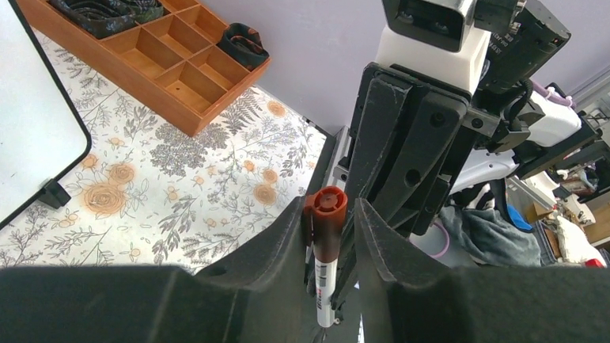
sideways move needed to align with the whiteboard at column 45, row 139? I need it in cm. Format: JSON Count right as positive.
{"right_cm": -29.5}
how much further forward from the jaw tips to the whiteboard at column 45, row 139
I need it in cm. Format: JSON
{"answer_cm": 15.5}
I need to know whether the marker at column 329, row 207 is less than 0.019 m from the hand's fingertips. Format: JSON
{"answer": false}
